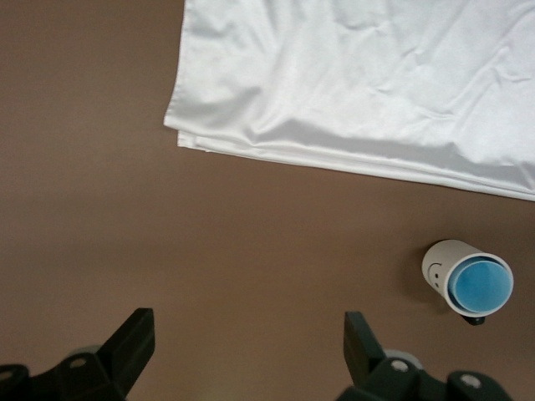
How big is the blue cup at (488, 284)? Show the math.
True size ≈ 8.7 cm
Edges: (448, 284), (512, 284)
Apparent size = 512 − 448 = 64 px
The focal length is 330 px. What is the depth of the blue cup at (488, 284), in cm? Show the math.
Depth = focal length × true size ÷ apparent size = 330 × 8.7 ÷ 64 = 44.9 cm
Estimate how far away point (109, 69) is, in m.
0.495
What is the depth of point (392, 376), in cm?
10.0
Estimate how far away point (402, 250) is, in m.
0.528
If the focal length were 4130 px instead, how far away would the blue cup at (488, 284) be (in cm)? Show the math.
Depth = focal length × true size ÷ apparent size = 4130 × 8.7 ÷ 64 = 561.4 cm
